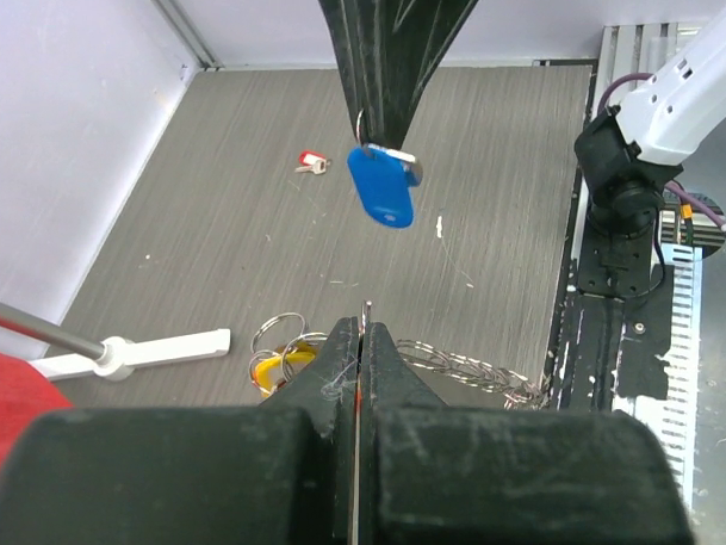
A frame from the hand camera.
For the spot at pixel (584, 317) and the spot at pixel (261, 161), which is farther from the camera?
The spot at pixel (261, 161)
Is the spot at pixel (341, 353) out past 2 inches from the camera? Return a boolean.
True
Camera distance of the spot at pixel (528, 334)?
Roughly 20 inches
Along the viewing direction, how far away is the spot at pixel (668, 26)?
Roughly 24 inches
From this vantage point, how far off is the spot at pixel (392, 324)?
Roughly 22 inches
